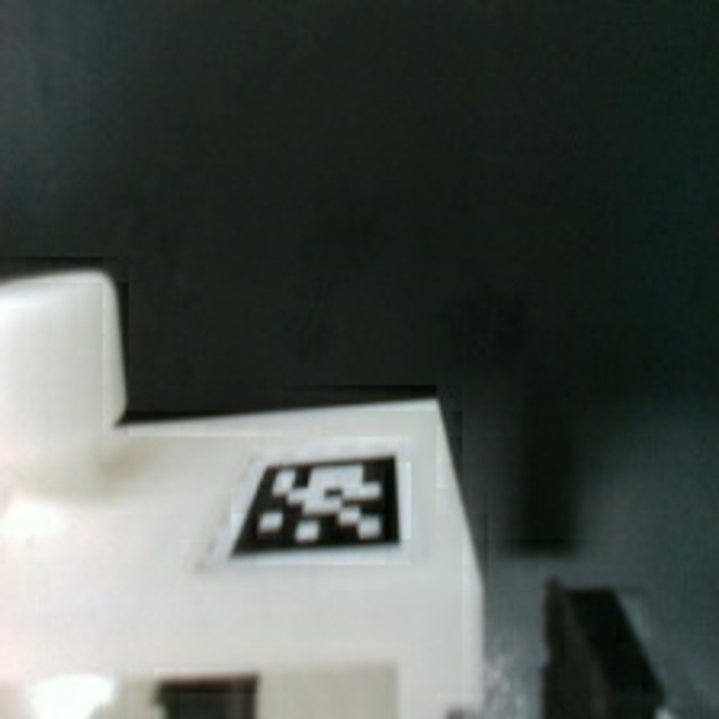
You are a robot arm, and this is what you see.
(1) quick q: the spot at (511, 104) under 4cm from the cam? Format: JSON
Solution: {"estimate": false}
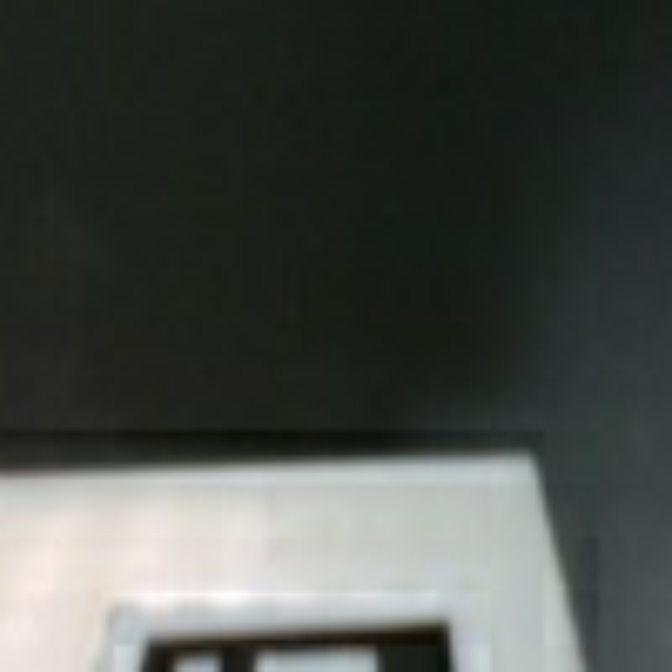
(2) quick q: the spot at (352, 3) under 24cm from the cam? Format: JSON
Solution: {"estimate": true}
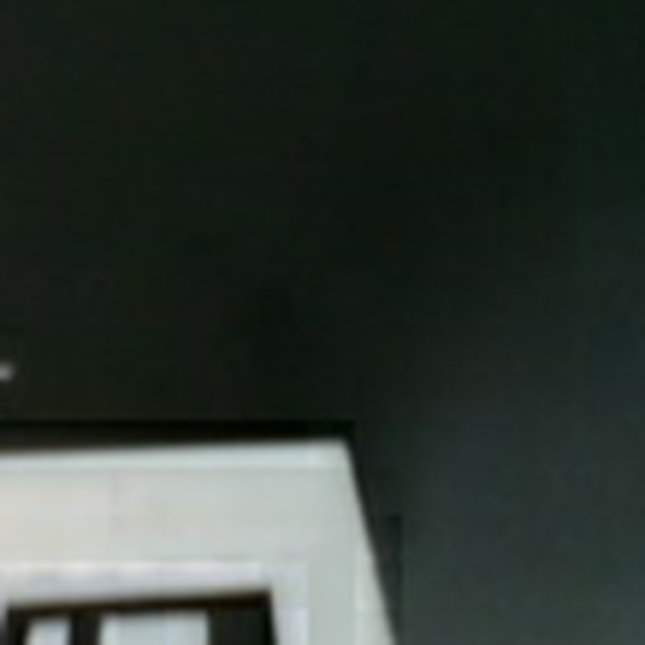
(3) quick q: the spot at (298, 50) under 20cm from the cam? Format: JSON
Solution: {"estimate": true}
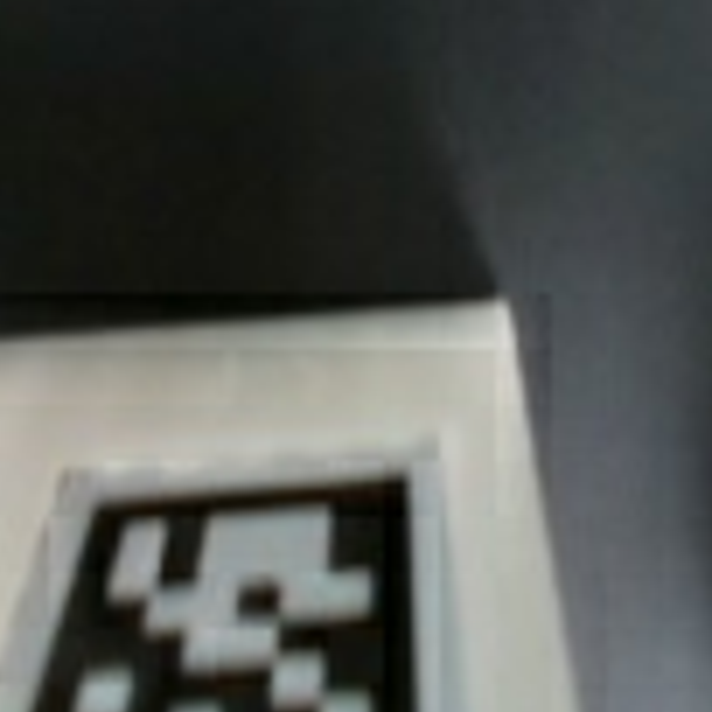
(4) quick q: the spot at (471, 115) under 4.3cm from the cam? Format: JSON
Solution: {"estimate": false}
